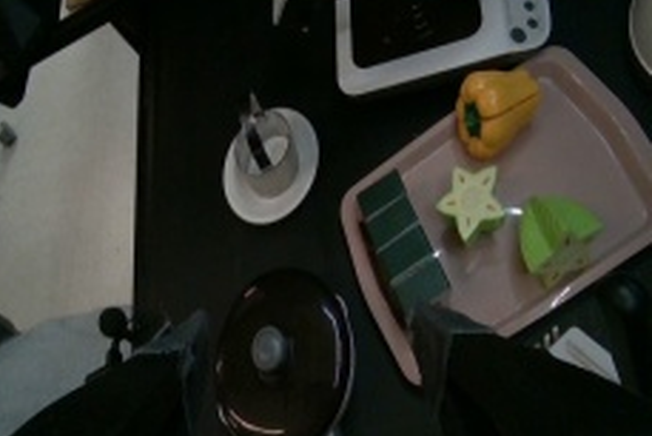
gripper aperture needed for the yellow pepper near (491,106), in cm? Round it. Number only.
6

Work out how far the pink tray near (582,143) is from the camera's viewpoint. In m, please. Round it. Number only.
0.37

